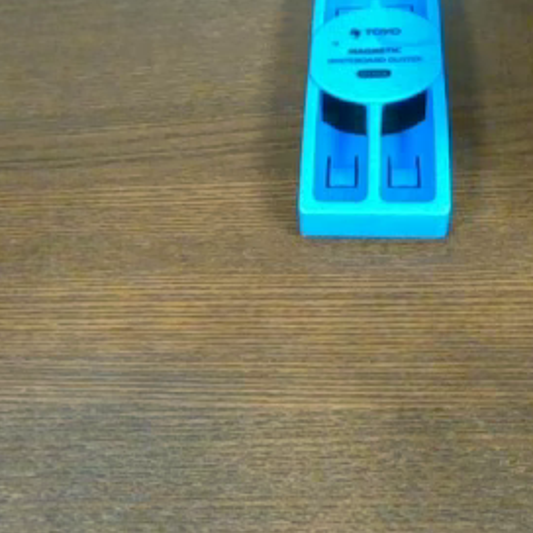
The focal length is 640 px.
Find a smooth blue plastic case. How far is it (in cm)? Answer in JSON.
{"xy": [377, 165], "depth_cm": 22.5}
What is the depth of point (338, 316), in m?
0.221
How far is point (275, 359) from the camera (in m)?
0.216
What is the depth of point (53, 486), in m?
0.205
